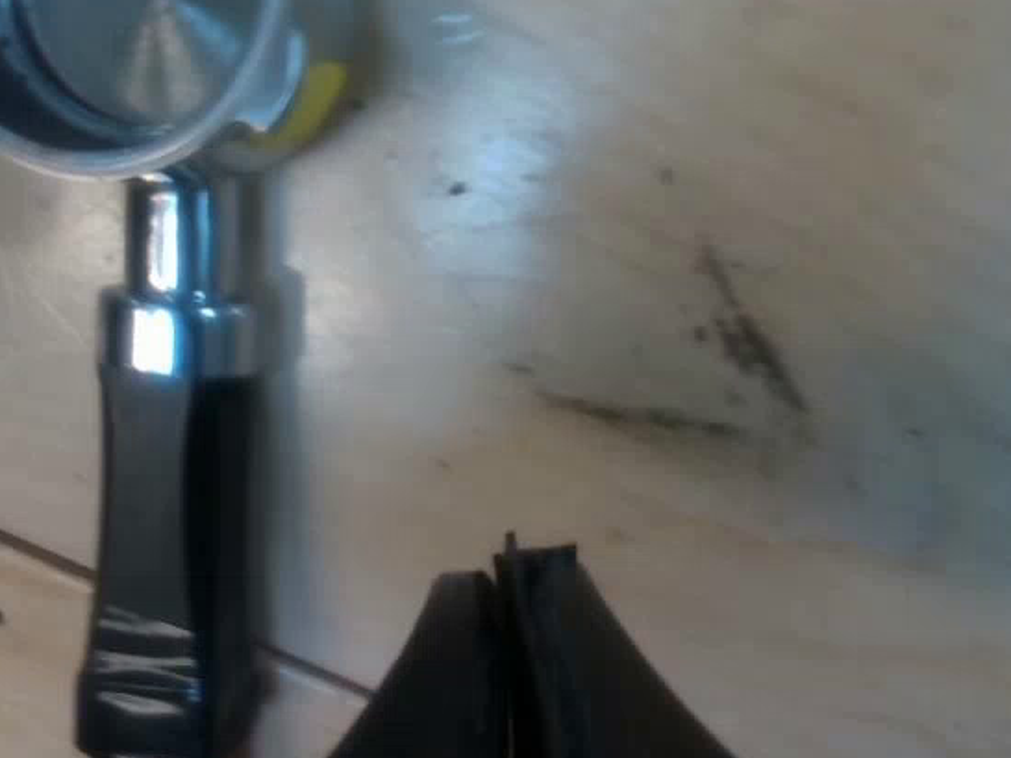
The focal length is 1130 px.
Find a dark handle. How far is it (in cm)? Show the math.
Pixel: (169, 675)
Edges: (99, 568), (245, 579)
Size in the image = √((245 - 99)² + (579 - 568)²) = 146 px
Real size ≈ 2.5 cm
Depth = focal length × real size / size in the image = 1130 × 2.5 / 146 = 19.3 cm
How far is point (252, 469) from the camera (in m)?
0.208
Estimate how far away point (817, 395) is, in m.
0.192
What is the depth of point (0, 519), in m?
0.219
